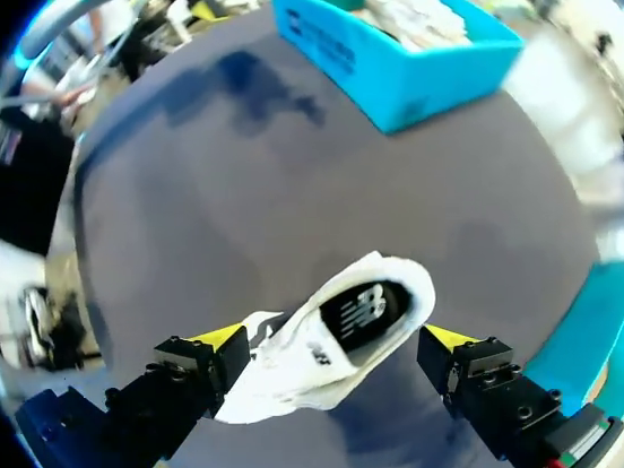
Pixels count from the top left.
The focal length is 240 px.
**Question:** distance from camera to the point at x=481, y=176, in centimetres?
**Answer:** Roughly 27.2 cm from the viewpoint.

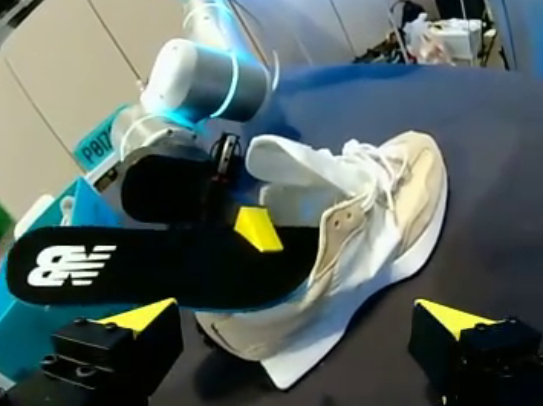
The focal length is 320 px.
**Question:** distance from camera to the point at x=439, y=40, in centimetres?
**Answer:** Roughly 189.7 cm from the viewpoint.

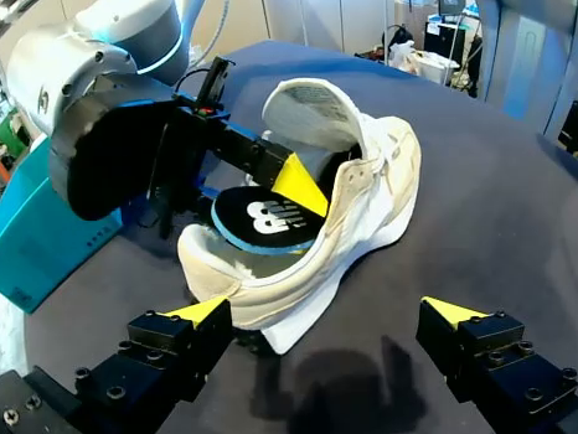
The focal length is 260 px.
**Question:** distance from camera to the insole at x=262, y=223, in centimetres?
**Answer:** Roughly 15.6 cm from the viewpoint.

